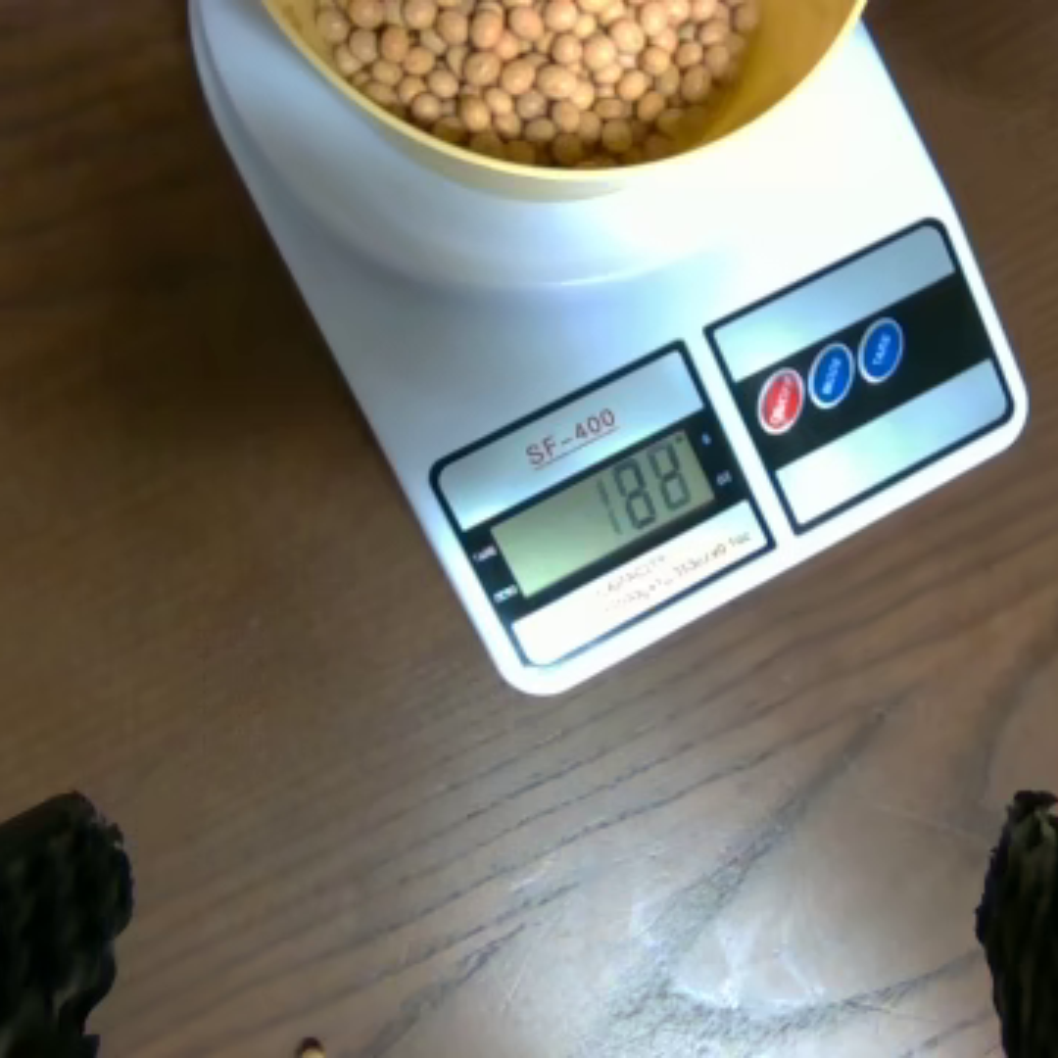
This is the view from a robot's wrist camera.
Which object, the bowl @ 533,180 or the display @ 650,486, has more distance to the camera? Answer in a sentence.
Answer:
The display is more distant.
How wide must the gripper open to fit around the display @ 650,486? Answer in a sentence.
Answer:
My estimate is 1.9 cm.
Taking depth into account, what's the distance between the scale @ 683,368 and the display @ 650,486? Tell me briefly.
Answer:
2.9 cm
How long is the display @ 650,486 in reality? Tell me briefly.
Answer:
Looks like 5.2 cm.
